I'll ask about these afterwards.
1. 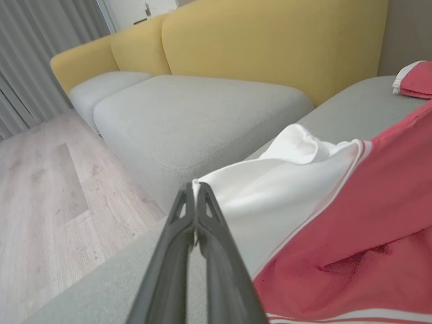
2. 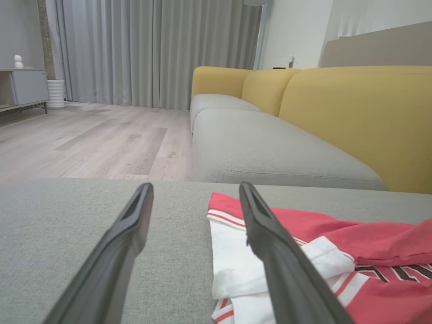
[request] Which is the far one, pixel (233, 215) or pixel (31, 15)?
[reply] Pixel (31, 15).
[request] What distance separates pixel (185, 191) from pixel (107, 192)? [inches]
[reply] Roughly 5.3 inches.
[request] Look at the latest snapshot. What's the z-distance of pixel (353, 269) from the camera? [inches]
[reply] Roughly 8.6 inches.
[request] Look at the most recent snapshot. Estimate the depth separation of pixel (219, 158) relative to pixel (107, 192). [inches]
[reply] Roughly 12.5 inches.
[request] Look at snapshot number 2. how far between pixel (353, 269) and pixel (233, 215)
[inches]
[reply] Roughly 5.3 inches.
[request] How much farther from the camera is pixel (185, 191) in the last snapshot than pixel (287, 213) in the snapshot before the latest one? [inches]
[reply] 9.9 inches.
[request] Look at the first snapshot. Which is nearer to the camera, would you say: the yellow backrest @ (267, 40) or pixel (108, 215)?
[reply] The yellow backrest @ (267, 40).
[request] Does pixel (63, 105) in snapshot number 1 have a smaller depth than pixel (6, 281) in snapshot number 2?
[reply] No.
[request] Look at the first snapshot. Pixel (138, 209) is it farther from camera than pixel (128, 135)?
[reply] Yes.
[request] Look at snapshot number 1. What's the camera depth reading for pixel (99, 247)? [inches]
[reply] Roughly 31.6 inches.
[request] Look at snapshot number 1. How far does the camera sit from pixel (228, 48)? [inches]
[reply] Roughly 38.7 inches.
